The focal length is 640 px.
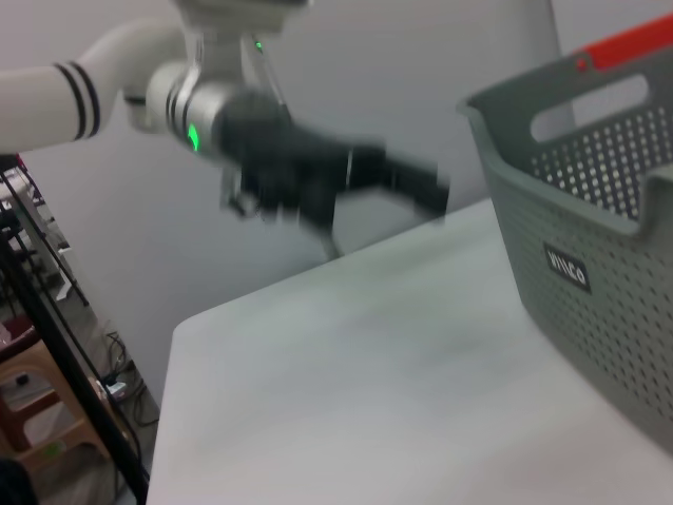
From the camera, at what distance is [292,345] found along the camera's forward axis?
2.136 feet

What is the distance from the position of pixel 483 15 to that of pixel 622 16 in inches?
6.56

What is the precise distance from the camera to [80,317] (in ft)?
10.240

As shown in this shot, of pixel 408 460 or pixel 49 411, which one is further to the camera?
pixel 49 411

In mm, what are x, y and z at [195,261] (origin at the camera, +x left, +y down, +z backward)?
(181, 12, -823)

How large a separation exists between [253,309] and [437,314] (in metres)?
0.248

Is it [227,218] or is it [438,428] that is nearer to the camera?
[438,428]

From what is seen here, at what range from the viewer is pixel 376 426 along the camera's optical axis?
19.28 inches

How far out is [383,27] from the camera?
2.496 ft

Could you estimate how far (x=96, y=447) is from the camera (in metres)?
2.013

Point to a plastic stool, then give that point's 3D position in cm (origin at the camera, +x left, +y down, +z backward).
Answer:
[40,400], at (92.0, 46.0, -201.4)

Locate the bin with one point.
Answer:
(590, 243)

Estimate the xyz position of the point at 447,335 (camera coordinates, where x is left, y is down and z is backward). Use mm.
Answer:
(-100, 75, -570)

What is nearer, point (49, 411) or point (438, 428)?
point (438, 428)

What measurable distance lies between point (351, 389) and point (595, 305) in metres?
0.233

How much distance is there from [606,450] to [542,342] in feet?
0.426

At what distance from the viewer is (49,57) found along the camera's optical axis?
0.721m

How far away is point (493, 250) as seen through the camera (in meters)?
0.690

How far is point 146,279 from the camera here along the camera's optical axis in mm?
826
